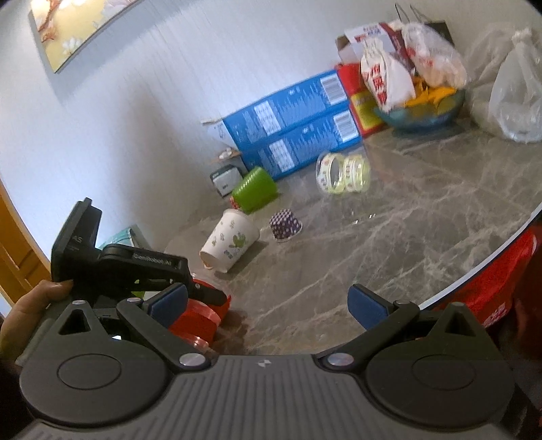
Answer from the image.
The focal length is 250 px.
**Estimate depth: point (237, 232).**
~367 millimetres.

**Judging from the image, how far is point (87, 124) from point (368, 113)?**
~980 millimetres.

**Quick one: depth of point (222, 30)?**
~653 millimetres.

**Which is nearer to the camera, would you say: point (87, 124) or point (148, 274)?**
Point (148, 274).

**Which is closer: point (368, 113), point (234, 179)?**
Point (368, 113).

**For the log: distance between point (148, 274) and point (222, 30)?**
~841 millimetres.

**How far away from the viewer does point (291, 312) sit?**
~250 millimetres.

